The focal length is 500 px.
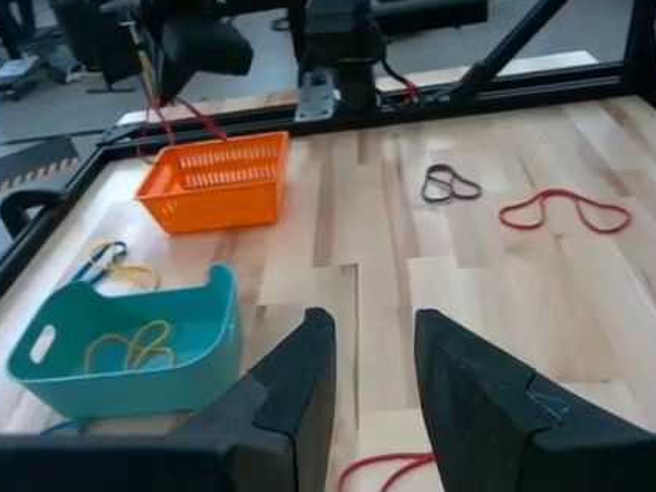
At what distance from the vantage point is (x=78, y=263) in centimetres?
52.9

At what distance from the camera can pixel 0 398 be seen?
395 millimetres

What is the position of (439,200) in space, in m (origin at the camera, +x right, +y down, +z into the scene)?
(0.114, -0.046, 0.515)

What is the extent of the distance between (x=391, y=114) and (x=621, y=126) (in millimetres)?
272

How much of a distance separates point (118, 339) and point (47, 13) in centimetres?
518.4

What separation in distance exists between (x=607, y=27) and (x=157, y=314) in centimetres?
338.8

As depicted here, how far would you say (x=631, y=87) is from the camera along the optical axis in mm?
630

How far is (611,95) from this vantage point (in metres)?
0.637

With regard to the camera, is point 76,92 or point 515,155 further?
point 76,92

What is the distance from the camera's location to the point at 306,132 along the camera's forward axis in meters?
0.686

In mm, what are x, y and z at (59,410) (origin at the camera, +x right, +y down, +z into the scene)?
(-185, 113, 345)

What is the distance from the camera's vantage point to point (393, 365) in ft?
1.189

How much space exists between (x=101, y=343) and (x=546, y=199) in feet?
1.404

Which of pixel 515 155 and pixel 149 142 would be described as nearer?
pixel 515 155

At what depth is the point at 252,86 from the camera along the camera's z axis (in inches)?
123.30

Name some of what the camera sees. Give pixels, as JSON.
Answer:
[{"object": "yellow band", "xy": [132, 343]}]

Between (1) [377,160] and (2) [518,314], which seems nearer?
(2) [518,314]

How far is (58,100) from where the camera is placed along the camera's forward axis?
147.67 inches
